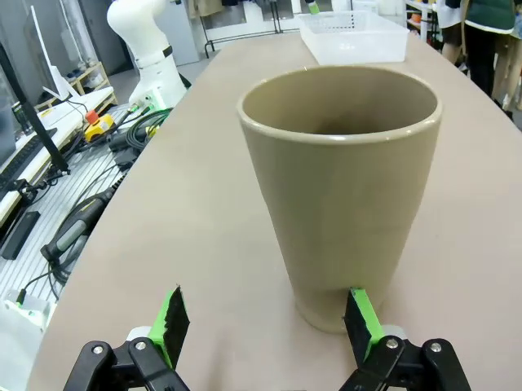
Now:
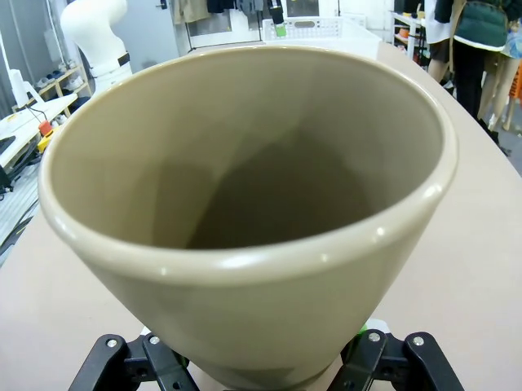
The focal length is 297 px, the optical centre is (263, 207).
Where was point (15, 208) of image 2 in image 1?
[68, 192]
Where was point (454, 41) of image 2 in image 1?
[465, 26]
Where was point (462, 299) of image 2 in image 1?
[490, 216]
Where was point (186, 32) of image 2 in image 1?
[201, 25]
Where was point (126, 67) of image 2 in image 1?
[169, 58]
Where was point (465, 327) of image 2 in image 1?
[495, 234]
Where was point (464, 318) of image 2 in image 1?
[493, 229]
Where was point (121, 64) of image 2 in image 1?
[165, 56]
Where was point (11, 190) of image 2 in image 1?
[68, 173]
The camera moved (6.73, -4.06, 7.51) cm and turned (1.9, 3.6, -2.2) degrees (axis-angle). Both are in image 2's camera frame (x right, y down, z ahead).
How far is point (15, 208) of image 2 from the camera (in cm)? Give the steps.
In image 1: (68, 192)
Lens distortion: too large to triangulate
Estimated depth ≈ 54.8 cm
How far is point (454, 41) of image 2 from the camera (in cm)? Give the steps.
In image 1: (465, 26)
Lens distortion: too large to triangulate
Estimated depth ≈ 121.9 cm
